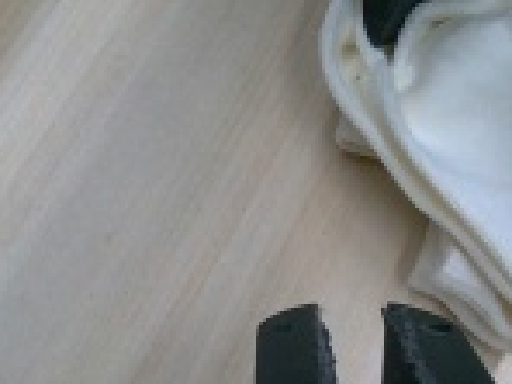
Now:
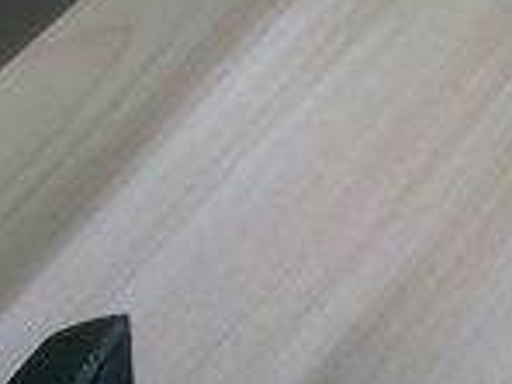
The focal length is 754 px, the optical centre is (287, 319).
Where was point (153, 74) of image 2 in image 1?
out of view
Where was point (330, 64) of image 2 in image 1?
[29, 207]
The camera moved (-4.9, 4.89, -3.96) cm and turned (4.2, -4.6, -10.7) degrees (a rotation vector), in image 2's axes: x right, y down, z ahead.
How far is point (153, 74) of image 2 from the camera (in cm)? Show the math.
In image 1: out of view, so can't triangulate
Estimated depth ≈ 19.4 cm
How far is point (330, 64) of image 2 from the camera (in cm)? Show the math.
In image 1: (29, 207)
Lens distortion: small
With the camera's turn undone = (29, 207) rotated by (-4.2, 4.6, 10.7) degrees = (116, 226)
Parallax in x = 116 − 330 = -214 px
Pixels from centre = 116 − 287 = -171 px
Depth = (focal length × move right − pixels from centre × move ahead) / parallax = (754 × (-4.9) − (-171) × (-3.96)) / (-214) = (-3694.6 − 677.16) / (-214) = -4371.76 / (-214) = 20.4 cm
